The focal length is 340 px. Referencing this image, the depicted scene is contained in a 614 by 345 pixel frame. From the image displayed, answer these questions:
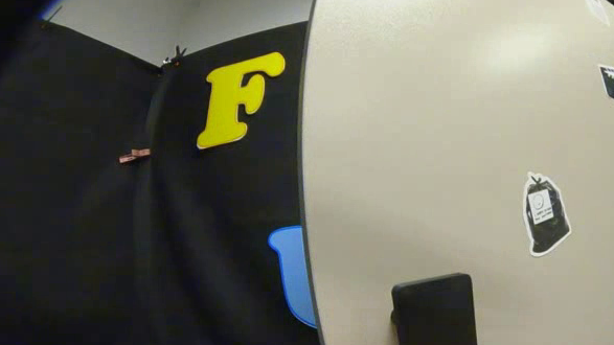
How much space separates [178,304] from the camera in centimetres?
91.3

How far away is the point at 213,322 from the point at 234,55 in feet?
2.978

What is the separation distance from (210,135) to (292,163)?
0.303 meters

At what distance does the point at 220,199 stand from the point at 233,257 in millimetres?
182

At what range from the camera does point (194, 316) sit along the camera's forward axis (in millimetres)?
894

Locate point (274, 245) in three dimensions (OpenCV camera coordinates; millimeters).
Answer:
(-88, 199, 835)

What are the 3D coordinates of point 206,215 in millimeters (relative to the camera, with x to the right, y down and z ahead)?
(-298, 120, 933)

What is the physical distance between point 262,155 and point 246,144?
67 mm

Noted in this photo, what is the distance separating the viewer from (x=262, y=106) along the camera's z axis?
0.951m

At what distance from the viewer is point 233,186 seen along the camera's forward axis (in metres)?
0.920

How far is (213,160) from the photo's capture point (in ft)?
3.154

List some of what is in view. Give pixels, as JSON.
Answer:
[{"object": "white shoe cabinet door", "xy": [473, 171]}]

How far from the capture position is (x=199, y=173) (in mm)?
970

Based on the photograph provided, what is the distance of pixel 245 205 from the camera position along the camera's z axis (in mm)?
896

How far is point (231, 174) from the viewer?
3.054ft
